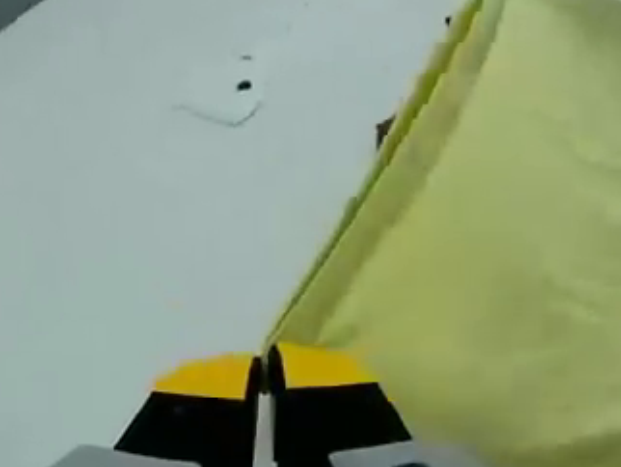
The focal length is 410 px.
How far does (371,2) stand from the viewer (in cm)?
28.8

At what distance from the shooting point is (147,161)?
22.8cm

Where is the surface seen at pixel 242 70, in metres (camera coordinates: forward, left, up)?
(0.263, 0.046, 0.112)

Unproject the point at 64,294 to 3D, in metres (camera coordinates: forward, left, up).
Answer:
(0.182, 0.124, -0.036)

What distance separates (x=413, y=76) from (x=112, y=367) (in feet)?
0.738

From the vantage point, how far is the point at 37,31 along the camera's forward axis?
0.431 metres

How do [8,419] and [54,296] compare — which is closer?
[8,419]

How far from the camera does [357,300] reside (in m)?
0.152

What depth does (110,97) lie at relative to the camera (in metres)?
0.277

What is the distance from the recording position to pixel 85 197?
21.9cm

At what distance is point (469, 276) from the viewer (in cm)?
14.8

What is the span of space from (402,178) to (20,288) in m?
0.210

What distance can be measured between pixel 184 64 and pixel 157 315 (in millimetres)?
201

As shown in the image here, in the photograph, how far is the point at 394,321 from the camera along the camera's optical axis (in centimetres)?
14.3

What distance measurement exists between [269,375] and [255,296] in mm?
65

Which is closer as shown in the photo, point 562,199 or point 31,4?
point 562,199

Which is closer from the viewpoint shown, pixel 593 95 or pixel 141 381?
pixel 141 381

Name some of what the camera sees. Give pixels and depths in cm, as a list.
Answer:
- white desk [58, 184]: 23.1 cm
